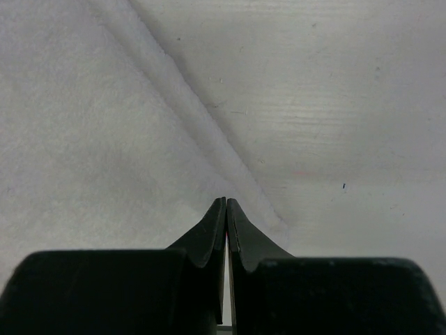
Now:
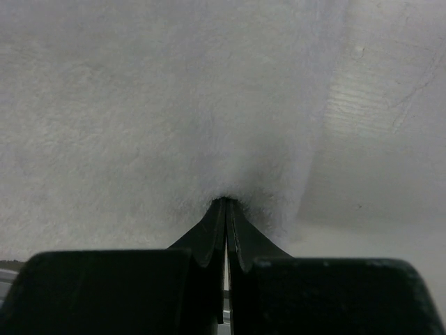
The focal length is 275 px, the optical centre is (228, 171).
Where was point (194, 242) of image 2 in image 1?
on the gripper
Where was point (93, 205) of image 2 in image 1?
hidden
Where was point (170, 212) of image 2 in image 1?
hidden
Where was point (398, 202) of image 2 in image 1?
hidden
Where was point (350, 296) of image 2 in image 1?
on the gripper
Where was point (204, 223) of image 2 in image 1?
on the gripper
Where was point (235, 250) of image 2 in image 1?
on the gripper
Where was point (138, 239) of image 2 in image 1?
hidden
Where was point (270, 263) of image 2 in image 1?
on the gripper
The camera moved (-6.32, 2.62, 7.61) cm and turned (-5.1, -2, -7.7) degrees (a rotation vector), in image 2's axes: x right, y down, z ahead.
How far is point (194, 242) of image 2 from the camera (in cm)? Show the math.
Same point in image 1: it moves with the camera, so can't triangulate
Depth: about 8.6 cm
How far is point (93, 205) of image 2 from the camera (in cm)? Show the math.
Same point in image 1: hidden, so can't triangulate
Depth: about 15.4 cm
